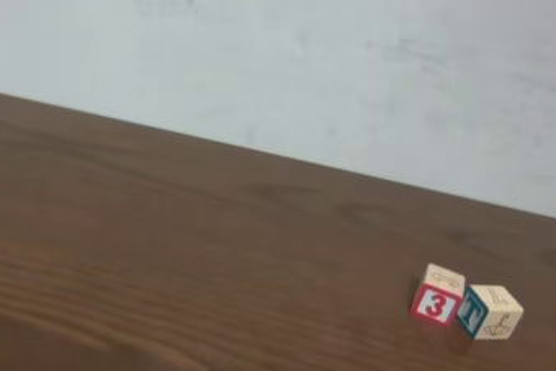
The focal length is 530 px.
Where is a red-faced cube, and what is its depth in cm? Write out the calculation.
Location: (442, 286)
Opposite edges: (431, 319), (447, 271)
Span in pixels = sqrt((447 - 431)^2 + (319 - 271)^2) = 51 px
True span ≈ 3.8 cm
Distance from the camera = focal length * true span / span in pixels = 530 * 3.8 / 51 = 39.5 cm
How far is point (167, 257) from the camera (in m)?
0.413
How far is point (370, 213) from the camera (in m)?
0.534
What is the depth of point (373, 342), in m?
0.371
